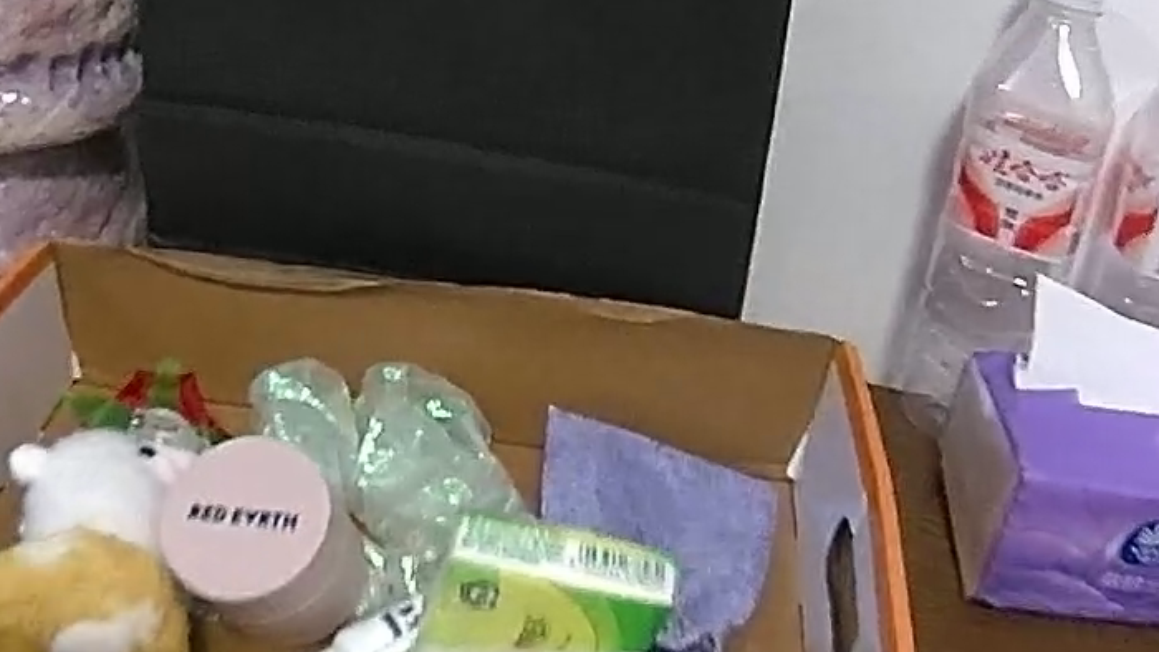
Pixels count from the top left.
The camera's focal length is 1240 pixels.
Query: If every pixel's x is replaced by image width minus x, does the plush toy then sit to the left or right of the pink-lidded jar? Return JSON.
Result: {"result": "right"}
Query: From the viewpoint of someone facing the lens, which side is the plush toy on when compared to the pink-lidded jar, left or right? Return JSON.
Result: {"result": "right"}
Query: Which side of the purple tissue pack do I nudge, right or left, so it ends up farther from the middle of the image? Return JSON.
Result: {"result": "left"}
